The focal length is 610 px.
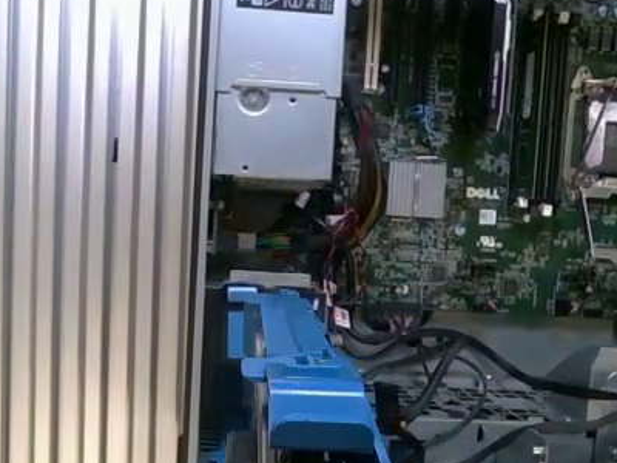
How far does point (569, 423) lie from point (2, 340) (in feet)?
1.415

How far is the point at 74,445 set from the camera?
48.4 centimetres

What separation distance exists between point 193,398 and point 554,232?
331mm

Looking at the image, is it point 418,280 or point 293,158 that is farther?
point 418,280

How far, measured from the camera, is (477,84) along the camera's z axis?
49.6 centimetres

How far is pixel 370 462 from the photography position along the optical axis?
0.110 m

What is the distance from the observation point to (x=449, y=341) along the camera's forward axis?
511 millimetres

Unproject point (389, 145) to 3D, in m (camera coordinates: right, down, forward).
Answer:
(0.062, -0.066, 0.491)

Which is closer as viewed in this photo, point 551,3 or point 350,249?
point 350,249

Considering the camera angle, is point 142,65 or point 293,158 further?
point 142,65

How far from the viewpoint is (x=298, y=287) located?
0.340 metres

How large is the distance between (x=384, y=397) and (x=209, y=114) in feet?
0.554

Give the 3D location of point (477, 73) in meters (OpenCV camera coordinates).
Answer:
(0.130, -0.122, 0.497)

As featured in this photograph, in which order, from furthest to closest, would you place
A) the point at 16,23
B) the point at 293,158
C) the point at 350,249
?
the point at 16,23 > the point at 350,249 > the point at 293,158

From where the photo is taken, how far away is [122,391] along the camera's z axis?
0.488 meters

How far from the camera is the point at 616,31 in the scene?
0.511 m

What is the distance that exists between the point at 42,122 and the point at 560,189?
41.9 cm

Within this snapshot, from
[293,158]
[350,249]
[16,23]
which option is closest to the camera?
[293,158]

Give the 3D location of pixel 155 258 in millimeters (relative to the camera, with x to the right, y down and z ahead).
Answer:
(-126, 22, 494)

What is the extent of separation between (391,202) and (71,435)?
1.061 ft

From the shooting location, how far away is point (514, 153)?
0.501 metres

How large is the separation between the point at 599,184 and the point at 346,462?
0.460m

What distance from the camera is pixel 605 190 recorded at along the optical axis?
1.640ft
